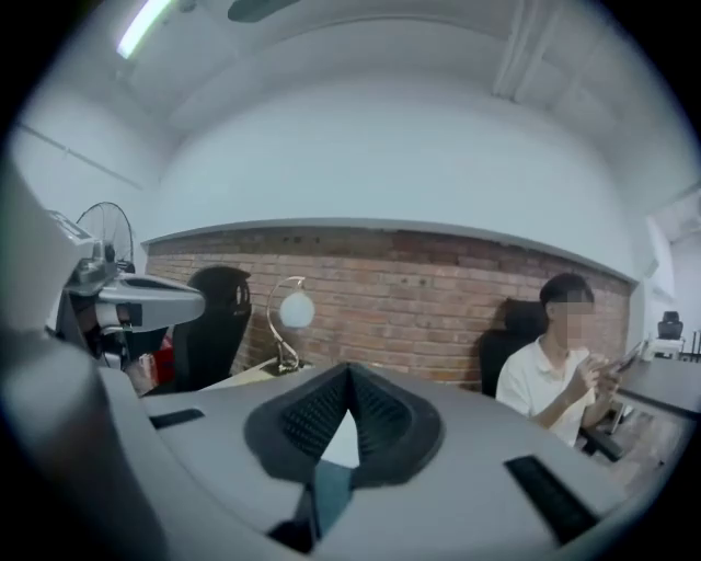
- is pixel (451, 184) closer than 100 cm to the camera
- yes
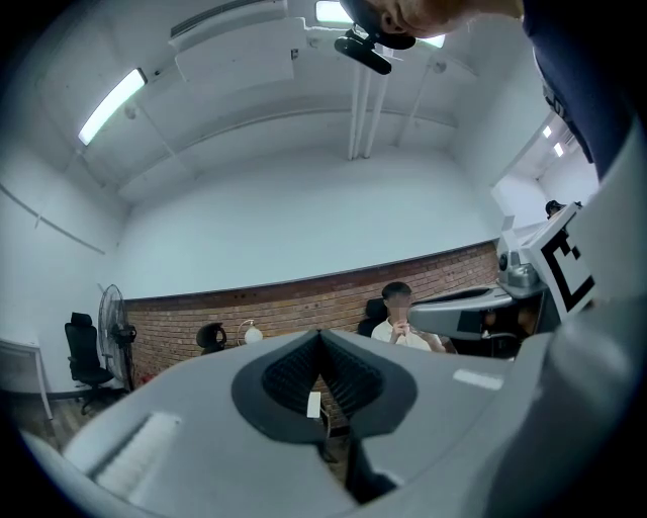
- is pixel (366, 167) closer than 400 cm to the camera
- yes
